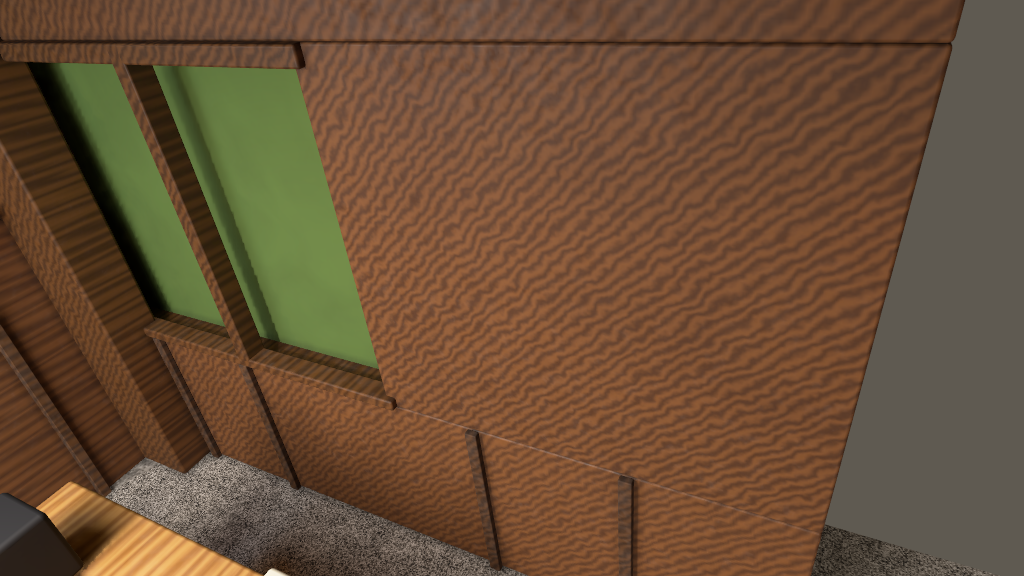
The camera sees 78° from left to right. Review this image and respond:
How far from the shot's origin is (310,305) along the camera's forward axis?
8.924 ft

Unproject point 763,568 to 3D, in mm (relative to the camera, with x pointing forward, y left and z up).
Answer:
(2069, -826, -921)

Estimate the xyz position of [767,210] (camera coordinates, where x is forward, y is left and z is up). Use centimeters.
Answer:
(143.0, -58.0, 17.6)

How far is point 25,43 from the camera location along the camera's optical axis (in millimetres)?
2305

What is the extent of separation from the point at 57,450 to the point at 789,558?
338.2cm

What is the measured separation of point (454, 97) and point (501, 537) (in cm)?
189.6

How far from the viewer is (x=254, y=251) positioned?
2.693 meters

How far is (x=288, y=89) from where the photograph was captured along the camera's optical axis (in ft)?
6.937

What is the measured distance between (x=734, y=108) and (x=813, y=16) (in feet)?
0.729

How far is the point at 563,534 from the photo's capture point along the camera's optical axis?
2.481 metres

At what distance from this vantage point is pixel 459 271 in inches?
77.50

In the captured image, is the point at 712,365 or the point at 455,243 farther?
the point at 455,243

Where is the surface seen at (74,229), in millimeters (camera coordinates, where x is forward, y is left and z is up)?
(2750, 1910, 255)

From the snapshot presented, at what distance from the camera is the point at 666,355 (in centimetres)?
178.0

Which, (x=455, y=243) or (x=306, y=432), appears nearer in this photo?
(x=455, y=243)

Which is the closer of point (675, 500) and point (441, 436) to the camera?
point (675, 500)

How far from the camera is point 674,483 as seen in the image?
6.704 feet

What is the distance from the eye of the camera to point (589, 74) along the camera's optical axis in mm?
1447

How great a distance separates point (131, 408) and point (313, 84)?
7.837ft

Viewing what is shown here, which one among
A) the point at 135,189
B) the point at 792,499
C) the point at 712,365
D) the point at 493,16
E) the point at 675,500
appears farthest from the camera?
the point at 135,189

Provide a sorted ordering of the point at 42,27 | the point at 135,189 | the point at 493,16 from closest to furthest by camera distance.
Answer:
the point at 493,16 → the point at 42,27 → the point at 135,189

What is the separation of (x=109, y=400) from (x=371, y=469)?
160.1 centimetres

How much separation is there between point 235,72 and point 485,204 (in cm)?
109.6
